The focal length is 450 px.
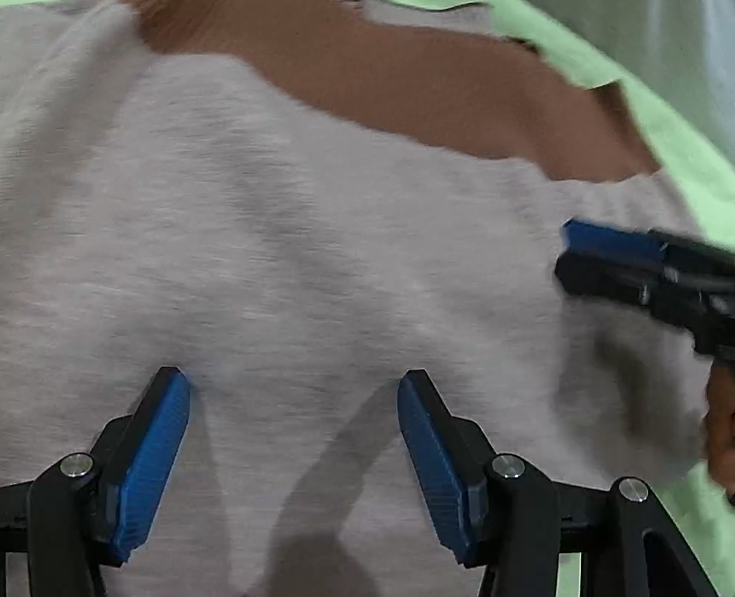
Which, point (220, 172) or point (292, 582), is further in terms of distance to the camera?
point (220, 172)

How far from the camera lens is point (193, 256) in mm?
115

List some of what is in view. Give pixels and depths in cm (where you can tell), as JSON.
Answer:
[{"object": "brown ribbed band", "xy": [375, 62]}, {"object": "beige sweater", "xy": [229, 245], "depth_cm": 12.1}]

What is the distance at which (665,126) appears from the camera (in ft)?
1.116

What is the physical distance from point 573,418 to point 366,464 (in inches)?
3.47

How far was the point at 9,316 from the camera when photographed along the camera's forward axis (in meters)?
0.088

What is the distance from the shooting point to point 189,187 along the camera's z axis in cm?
12.2

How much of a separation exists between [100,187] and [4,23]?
9.0 centimetres

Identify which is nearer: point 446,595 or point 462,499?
point 462,499

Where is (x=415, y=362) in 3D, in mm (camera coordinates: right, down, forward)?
(14, 19, 133)

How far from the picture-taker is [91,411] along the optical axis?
9.3 cm

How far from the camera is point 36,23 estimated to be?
0.110 metres

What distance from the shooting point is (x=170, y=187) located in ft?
0.394

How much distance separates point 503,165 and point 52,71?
17.6 centimetres

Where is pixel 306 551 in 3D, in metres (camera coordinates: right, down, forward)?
(-0.014, 0.068, 0.108)

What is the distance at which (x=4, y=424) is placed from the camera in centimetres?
8.1

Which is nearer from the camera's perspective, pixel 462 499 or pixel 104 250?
pixel 462 499

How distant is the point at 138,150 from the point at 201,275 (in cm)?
4.7
